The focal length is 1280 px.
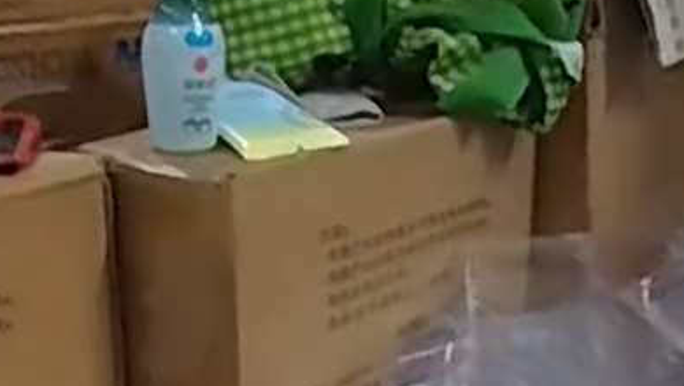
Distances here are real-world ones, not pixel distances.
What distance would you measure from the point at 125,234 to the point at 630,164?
1.141 ft

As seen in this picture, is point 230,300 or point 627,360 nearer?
point 230,300

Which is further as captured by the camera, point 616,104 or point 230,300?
point 616,104

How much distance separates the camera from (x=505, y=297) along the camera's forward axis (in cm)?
77.1

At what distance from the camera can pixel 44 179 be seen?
1.881ft

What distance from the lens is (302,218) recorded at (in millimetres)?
612

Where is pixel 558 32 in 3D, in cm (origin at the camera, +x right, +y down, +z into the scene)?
(12.0, -8.9, 72.2)

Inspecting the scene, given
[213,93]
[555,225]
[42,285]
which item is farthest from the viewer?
[555,225]

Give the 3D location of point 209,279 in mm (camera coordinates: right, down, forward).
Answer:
(-61, 40, 582)

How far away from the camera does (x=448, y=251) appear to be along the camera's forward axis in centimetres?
71.7

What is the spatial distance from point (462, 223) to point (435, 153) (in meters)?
0.044

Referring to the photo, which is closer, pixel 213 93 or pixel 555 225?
pixel 213 93

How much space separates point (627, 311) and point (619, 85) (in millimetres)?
190

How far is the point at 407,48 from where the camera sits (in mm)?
713

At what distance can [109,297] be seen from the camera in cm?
60.0

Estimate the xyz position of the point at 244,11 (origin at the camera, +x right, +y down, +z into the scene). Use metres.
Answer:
(-0.055, -0.103, 0.727)

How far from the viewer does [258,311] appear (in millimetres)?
591

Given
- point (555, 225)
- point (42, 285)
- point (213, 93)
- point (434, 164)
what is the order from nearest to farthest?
point (42, 285) → point (213, 93) → point (434, 164) → point (555, 225)

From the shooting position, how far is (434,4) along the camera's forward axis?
0.710 metres

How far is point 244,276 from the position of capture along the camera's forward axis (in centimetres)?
57.9

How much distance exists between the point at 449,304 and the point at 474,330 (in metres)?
0.026

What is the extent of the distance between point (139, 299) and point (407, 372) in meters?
0.167

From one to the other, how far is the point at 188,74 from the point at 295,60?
0.127 metres
